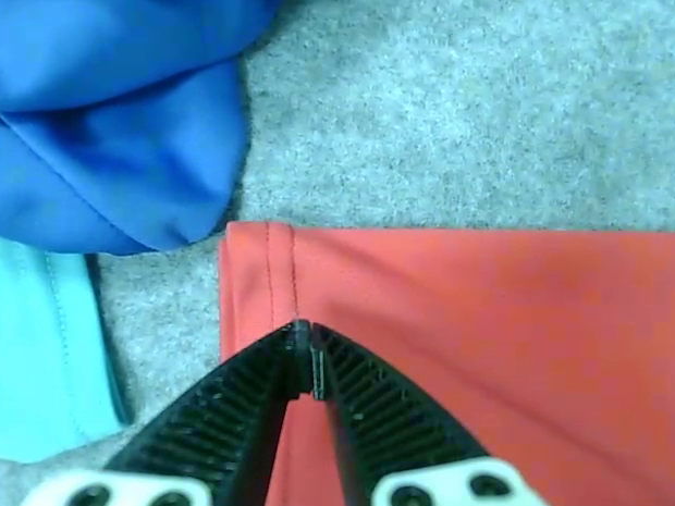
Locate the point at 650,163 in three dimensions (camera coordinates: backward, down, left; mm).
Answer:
(-161, -29, -100)

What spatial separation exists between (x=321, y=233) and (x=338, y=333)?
37 mm

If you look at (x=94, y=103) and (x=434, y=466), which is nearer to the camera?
(x=434, y=466)

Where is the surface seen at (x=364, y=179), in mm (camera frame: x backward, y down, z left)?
(-158, -24, -9)

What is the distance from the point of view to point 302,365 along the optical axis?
0.118 m

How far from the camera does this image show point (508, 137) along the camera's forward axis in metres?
0.161

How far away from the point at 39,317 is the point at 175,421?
78 mm

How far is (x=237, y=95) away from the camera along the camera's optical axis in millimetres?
155

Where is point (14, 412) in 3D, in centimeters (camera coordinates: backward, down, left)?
(-13.7, 4.5, 9.0)

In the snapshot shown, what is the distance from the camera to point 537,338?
5.66 inches

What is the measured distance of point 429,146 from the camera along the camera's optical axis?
0.525 feet

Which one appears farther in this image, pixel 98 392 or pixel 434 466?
pixel 98 392

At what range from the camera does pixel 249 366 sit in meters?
0.108

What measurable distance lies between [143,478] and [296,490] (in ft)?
0.232

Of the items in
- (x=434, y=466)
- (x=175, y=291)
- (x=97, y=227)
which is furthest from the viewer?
(x=175, y=291)

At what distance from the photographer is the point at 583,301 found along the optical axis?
0.476 feet

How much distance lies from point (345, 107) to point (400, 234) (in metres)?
0.047

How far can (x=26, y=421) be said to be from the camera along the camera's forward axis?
13.7cm

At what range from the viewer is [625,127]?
0.163 metres

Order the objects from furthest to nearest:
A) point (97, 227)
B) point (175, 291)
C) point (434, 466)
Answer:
point (175, 291) → point (97, 227) → point (434, 466)

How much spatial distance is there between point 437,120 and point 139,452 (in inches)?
5.03

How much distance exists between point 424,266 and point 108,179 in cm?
9.1
